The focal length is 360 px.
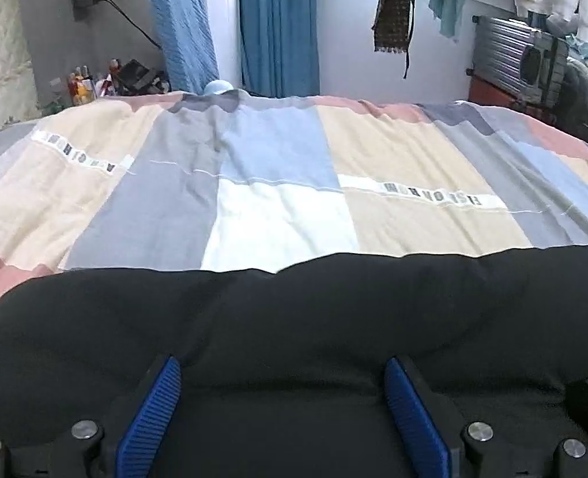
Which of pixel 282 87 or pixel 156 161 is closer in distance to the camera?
pixel 156 161

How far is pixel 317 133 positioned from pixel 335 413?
497mm

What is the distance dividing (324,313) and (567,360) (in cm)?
10.6

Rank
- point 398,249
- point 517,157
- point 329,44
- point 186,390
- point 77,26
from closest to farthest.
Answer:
1. point 186,390
2. point 398,249
3. point 517,157
4. point 77,26
5. point 329,44

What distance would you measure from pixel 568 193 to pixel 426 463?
22.81 inches

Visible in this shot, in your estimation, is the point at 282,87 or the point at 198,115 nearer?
the point at 198,115

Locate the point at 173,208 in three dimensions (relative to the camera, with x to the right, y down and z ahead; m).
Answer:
(-0.138, -0.037, 0.393)

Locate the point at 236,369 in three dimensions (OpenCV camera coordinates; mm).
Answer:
(-19, 43, 111)

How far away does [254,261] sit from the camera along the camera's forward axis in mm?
346

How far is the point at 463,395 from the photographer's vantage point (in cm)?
10.8

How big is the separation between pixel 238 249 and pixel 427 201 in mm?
246

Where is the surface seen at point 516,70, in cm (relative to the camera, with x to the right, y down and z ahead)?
(110.8, -86.4, 136.7)

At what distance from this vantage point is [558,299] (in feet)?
0.402

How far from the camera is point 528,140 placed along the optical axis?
0.594 m

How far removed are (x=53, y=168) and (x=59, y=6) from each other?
31.56 inches

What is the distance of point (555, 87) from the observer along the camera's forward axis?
1295 millimetres

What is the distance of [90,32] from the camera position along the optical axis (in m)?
0.933

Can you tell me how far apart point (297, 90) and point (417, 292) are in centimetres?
191.5

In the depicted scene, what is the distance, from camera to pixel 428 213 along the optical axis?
0.413m

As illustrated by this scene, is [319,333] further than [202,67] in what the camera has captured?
No

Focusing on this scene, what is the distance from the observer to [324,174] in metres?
0.464

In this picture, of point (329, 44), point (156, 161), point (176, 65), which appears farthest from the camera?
point (329, 44)

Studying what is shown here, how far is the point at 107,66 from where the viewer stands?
1.017m
